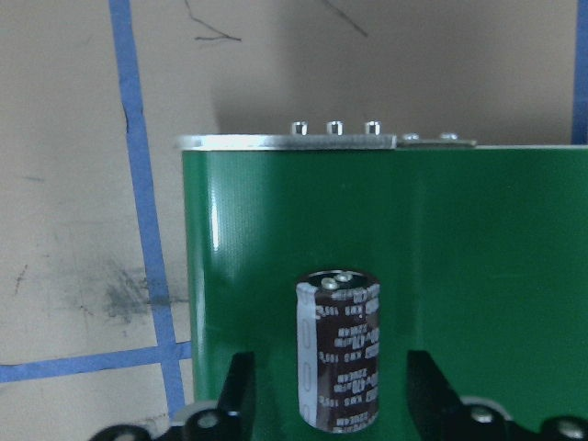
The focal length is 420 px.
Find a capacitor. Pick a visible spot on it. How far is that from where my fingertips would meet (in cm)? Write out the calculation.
Where the fingertips would meet: at (329, 374), depth ≈ 16.0 cm
Capacitor: at (337, 310), depth ≈ 13.7 cm
Ahead = object depth − fingertip depth = 13.7 − 16.0 = -2.3 cm
Right of the fingertips ≈ 0.1 cm
Down from the fingertips ≈ -2.9 cm
Total distance = √(ahead² + right² + down²) = √((-2.3)² + 0.1² + (-2.9)²) = 3.7 cm
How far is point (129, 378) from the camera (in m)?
0.241
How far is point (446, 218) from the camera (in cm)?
17.1
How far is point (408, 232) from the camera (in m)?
0.169
